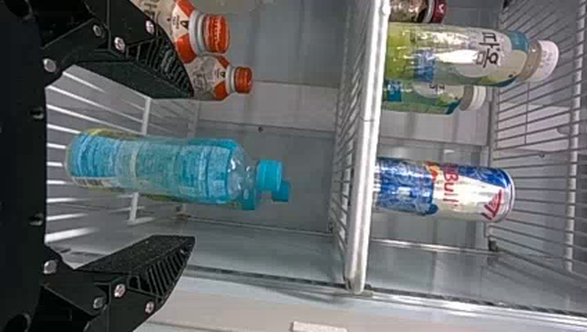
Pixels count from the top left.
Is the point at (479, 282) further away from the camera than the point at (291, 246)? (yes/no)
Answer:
No
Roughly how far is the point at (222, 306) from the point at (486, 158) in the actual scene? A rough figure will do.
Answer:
Approximately 54 cm
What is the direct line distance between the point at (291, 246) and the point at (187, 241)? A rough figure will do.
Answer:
Approximately 25 cm
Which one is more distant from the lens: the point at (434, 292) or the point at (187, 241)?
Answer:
The point at (434, 292)
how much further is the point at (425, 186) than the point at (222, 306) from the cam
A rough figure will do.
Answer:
Approximately 5 cm
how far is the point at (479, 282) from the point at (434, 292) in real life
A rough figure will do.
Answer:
Approximately 9 cm
